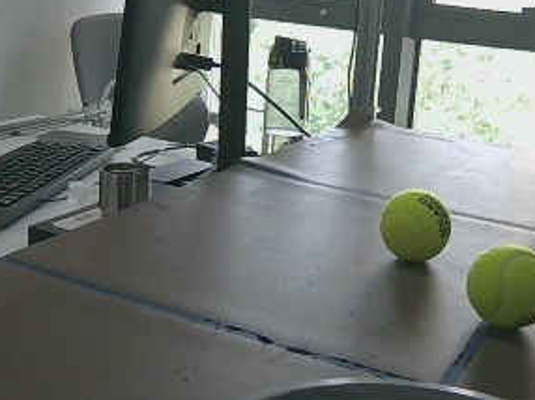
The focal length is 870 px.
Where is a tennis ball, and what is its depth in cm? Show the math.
Pixel: (509, 285)
Edge pixels: (509, 245), (509, 328)
Span in pixels = 328 − 245 = 83 px
Physical span ≈ 6.4 cm
Depth = focal length × physical span / span in pixels = 870 × 6.4 / 83 = 67.1 cm
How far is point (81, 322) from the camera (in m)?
0.647
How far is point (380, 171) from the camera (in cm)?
115.0
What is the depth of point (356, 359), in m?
0.623
